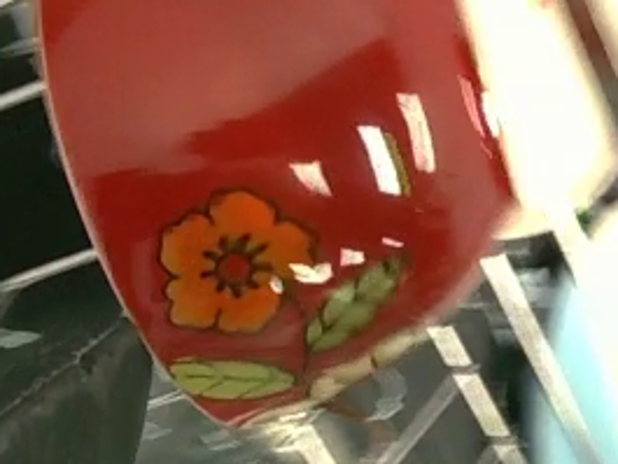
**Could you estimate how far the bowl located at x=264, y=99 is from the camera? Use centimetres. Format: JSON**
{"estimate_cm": 12.2}

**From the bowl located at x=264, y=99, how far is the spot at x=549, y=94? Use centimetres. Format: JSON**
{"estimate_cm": 26.2}

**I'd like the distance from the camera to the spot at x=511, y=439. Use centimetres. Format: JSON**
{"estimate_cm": 33.7}

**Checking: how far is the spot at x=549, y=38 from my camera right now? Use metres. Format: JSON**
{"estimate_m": 0.363}

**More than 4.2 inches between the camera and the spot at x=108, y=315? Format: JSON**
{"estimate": true}

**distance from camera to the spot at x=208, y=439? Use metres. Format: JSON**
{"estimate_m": 0.265}

